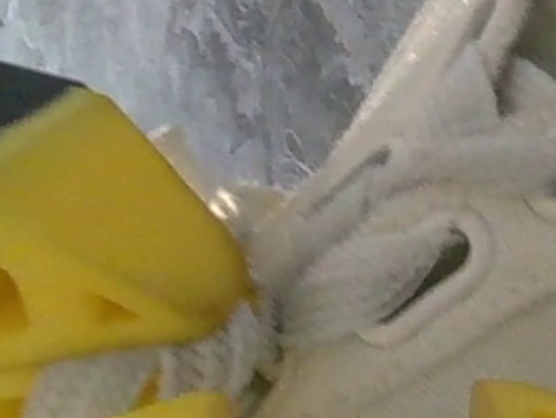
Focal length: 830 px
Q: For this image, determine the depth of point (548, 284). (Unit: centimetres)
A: 10.3
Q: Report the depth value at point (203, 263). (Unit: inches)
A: 4.5
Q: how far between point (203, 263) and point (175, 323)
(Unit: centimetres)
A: 1.0
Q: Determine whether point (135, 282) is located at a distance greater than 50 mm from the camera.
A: Yes
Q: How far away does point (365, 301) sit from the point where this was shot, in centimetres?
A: 11.9
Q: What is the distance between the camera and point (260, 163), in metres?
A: 0.283
